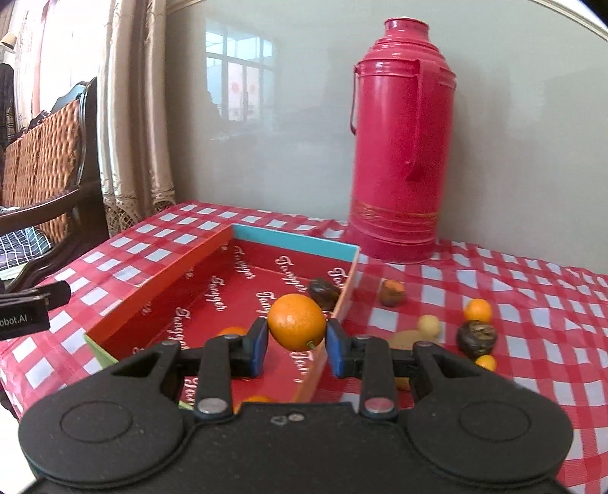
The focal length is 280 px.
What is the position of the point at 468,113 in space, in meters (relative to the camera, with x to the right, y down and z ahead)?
(0.303, -0.254, 0.385)

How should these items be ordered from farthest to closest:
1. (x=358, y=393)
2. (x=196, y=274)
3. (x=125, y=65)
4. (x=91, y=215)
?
(x=91, y=215), (x=125, y=65), (x=196, y=274), (x=358, y=393)

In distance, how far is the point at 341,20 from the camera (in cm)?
39.0

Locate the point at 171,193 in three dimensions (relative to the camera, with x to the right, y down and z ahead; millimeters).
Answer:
(-319, -160, 659)

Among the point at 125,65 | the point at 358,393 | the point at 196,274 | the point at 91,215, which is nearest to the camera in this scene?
the point at 358,393

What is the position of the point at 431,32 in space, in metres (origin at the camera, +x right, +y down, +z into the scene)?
(0.239, -0.400, 0.342)

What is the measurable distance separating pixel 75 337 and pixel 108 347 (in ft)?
0.321

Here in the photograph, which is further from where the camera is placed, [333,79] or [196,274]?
[333,79]

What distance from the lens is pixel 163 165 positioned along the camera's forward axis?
2.015 feet

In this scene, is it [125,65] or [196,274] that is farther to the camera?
[125,65]

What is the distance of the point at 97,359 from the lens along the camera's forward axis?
6.83 inches

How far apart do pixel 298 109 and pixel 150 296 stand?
442 millimetres

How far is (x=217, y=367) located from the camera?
0.073 meters

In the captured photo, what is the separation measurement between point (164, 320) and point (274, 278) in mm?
146

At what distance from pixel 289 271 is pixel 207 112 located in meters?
0.466

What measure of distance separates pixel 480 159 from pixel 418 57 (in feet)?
0.787

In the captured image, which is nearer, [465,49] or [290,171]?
[465,49]

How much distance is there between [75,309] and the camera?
27.4 centimetres

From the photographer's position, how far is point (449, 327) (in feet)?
0.901

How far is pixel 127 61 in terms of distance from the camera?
1.484ft

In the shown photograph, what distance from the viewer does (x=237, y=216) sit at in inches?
21.65

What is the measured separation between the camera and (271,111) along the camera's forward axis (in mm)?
527

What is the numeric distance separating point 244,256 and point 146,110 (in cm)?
48.5
